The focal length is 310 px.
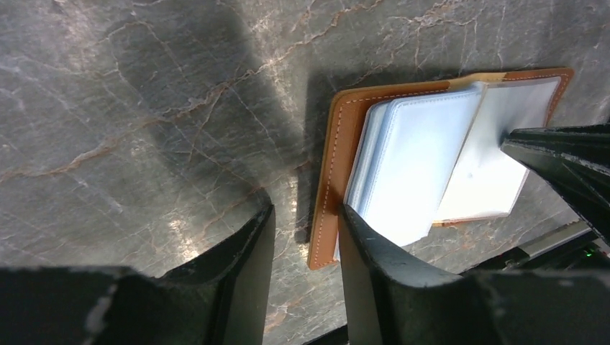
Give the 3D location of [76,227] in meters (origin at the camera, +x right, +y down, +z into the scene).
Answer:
(-0.090, 0.021, 0.118)

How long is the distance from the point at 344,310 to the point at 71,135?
210 millimetres

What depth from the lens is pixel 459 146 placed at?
162 mm

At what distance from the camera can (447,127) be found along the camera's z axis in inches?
5.87

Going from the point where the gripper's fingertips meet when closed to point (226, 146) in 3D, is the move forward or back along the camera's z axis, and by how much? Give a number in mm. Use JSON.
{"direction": "back", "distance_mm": 26}

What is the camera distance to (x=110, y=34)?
8.9cm

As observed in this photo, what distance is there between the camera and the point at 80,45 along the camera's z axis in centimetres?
8.8

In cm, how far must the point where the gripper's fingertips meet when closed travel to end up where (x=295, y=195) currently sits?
1.0

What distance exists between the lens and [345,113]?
0.435 ft

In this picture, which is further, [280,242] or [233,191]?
[280,242]

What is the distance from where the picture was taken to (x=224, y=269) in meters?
0.076

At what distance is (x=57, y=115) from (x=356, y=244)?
0.101 metres

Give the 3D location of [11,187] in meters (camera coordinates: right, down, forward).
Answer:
(-0.098, 0.004, 0.102)

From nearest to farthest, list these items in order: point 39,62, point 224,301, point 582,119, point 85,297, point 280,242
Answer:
point 85,297 → point 224,301 → point 39,62 → point 280,242 → point 582,119

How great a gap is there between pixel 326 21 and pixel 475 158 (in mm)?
128

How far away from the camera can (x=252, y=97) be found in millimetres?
116

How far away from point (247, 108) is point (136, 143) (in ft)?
0.135

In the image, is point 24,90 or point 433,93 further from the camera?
point 433,93

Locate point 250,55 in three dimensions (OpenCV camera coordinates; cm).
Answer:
(-2.1, -4.1, 10.7)

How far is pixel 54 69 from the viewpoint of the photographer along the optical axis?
0.089 meters

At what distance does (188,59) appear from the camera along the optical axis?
10.0 cm

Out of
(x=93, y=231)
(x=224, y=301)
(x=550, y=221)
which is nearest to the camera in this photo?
(x=224, y=301)

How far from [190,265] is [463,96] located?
13.2cm

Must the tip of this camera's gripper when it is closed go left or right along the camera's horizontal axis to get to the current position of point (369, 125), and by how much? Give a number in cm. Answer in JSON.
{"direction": "right", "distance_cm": 2.8}

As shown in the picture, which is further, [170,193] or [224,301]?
[170,193]

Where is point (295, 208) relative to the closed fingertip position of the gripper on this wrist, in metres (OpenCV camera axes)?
(-0.005, -0.001, 0.008)

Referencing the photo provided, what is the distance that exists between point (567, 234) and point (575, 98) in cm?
21.2
